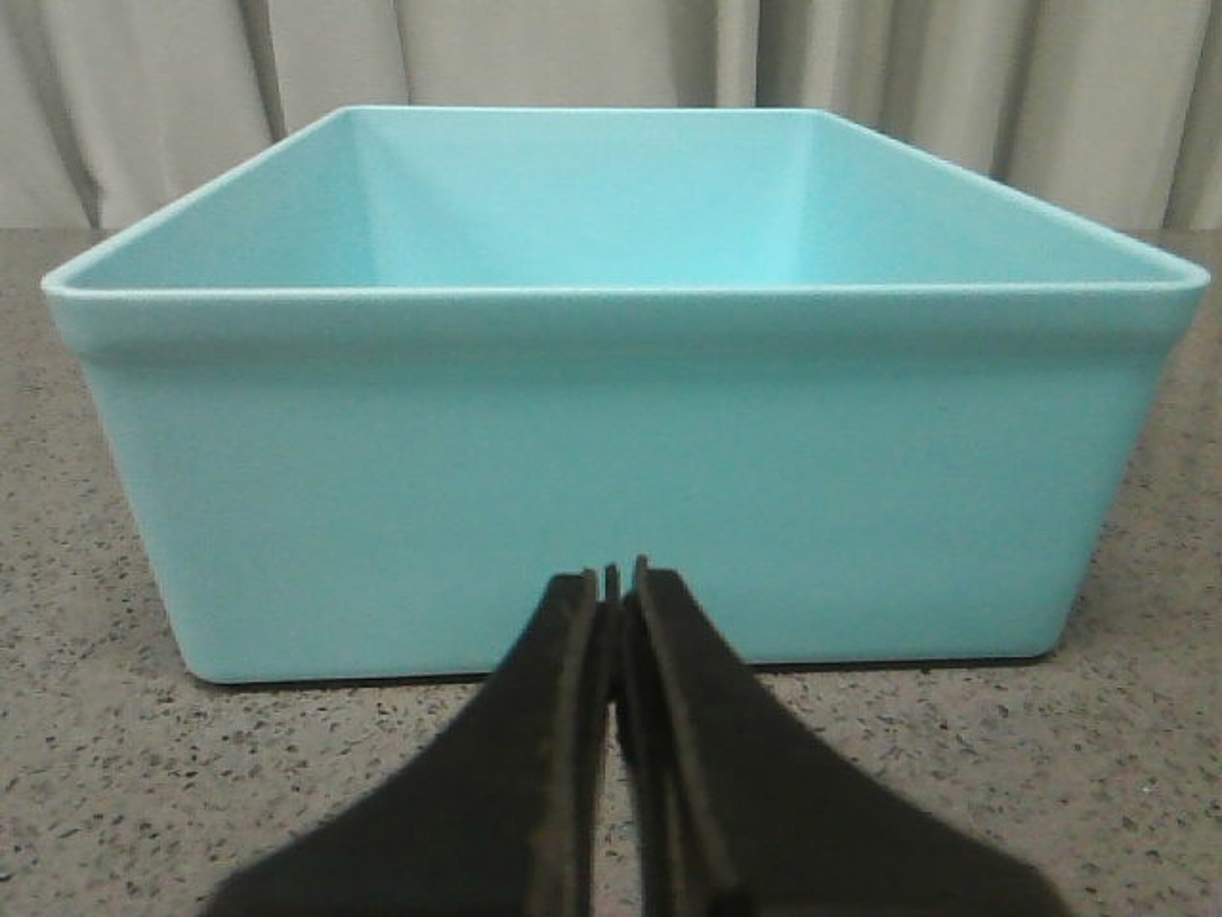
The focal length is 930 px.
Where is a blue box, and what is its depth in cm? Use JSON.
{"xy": [629, 461], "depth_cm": 20.2}
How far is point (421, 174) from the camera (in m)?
0.471
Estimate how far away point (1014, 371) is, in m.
0.197
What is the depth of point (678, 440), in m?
0.200
